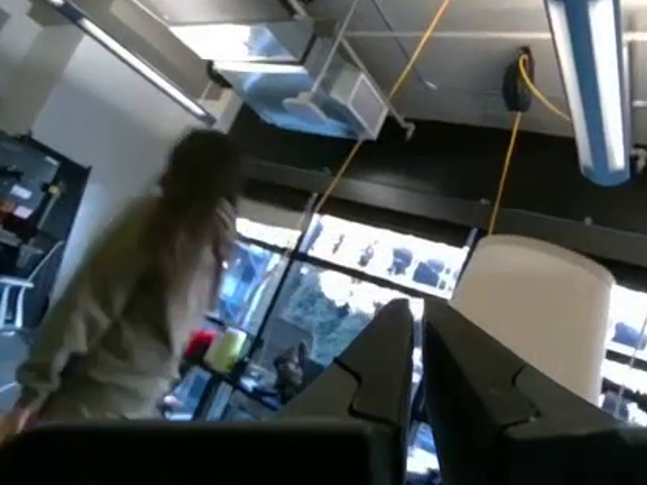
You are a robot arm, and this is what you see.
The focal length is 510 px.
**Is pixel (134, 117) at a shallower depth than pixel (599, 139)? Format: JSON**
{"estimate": false}

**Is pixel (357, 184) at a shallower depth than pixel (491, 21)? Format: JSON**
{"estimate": false}

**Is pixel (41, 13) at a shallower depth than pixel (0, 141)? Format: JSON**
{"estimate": false}

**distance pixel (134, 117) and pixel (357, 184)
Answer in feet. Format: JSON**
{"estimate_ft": 6.6}

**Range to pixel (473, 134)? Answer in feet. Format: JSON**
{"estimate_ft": 12.5}

